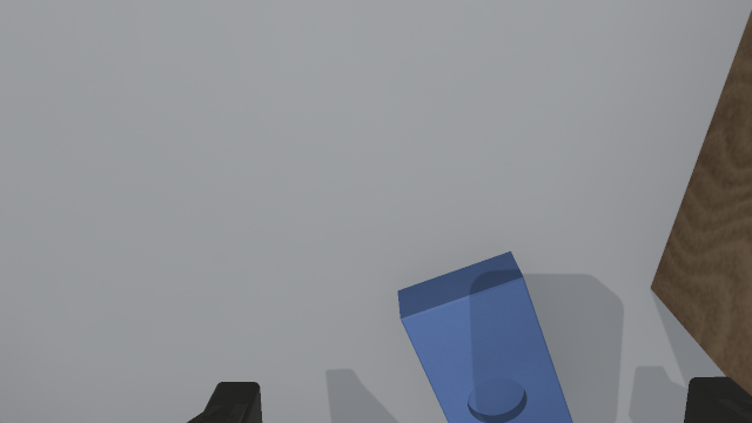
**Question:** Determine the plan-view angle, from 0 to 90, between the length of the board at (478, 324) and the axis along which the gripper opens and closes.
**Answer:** 69°

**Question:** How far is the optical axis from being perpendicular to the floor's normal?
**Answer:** 66°

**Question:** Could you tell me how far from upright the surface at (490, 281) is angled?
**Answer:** 1°

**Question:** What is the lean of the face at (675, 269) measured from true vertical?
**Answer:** 0°

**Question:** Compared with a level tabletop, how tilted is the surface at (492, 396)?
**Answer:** 0°

